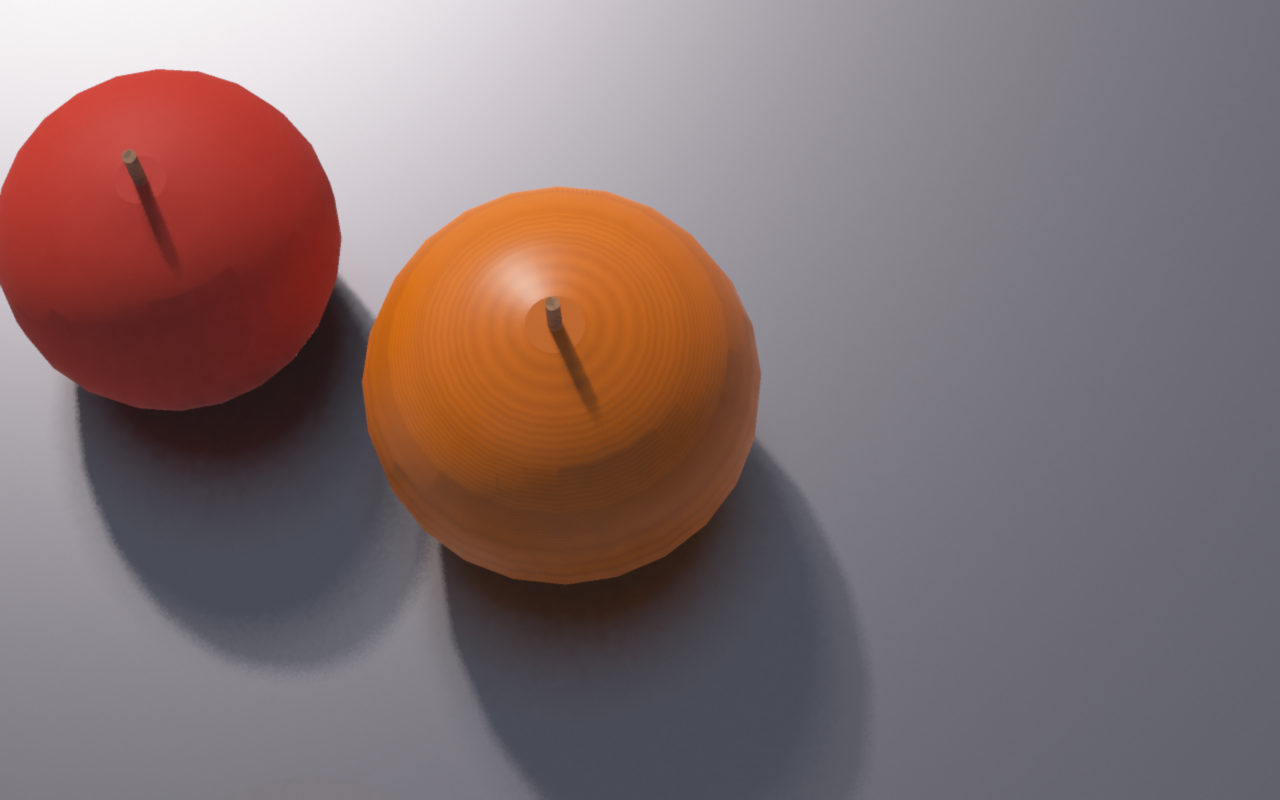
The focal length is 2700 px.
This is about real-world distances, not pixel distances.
the spot at pixel <513, 359> ↔ the spot at pixel <248, 142> distance ... 2.6 inches
the spot at pixel <667, 487> depth ... 18.0 inches
the spot at pixel <91, 138> camera distance ... 18.6 inches
range to the spot at pixel <373, 360> ... 18.4 inches
viewer distance to the spot at pixel <637, 681> ... 19.6 inches
